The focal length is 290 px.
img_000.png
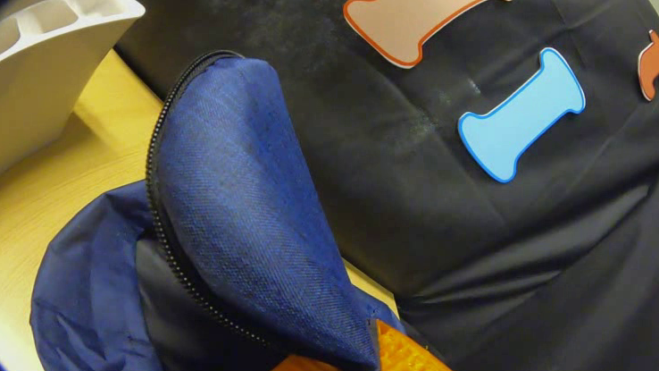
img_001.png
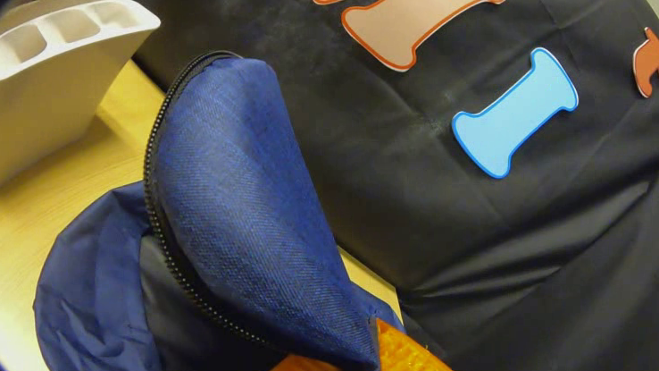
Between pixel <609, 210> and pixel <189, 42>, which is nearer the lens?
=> Pixel <189, 42>.
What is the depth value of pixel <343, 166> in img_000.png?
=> 0.469 meters.
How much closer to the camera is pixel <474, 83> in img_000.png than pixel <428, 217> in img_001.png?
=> 0.129 meters.
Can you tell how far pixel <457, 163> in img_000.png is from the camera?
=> 0.455 meters.
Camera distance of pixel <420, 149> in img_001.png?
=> 0.478 meters.
